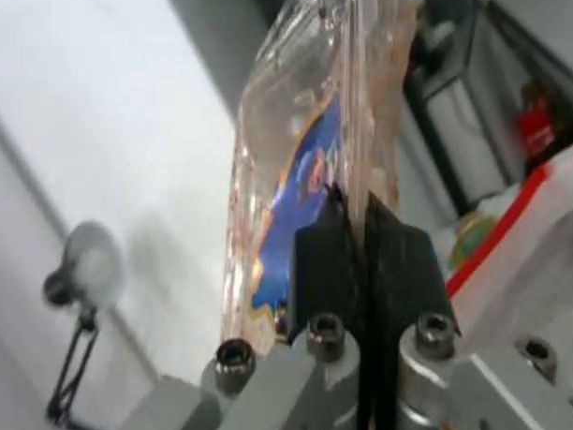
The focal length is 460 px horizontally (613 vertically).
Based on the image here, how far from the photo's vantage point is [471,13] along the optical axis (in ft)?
7.571

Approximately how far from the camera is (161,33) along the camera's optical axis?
2.600ft

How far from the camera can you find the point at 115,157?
95.4 cm

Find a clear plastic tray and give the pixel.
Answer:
(329, 88)

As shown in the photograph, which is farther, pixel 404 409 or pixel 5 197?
pixel 5 197

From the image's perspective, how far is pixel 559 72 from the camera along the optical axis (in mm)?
2648

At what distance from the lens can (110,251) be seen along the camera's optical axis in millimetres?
902

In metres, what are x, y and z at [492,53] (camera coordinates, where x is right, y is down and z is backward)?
(1.318, -0.769, -2.824)

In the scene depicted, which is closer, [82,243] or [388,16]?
[388,16]

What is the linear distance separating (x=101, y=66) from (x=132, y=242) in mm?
300

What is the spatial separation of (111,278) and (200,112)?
30.0 cm

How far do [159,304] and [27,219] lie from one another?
353 millimetres

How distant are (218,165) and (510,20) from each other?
228.6 centimetres

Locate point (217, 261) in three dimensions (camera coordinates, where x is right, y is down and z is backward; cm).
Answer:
(-13.9, 7.3, -94.6)

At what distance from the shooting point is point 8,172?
107.0 centimetres

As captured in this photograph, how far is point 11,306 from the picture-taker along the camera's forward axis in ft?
4.117

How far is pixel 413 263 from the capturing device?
112mm
